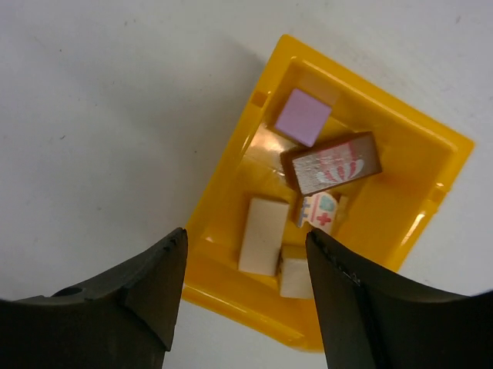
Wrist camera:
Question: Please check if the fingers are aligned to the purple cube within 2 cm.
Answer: no

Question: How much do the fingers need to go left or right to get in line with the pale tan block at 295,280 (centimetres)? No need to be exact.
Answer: right by 3 cm

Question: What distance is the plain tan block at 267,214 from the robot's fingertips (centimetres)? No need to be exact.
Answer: 8 cm

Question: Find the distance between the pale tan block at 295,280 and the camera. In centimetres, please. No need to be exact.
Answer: 22 cm

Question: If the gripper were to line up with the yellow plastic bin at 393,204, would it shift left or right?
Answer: right

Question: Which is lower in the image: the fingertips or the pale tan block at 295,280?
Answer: the pale tan block at 295,280

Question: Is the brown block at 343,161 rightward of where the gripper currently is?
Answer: yes

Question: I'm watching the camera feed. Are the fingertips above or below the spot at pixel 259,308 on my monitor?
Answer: above

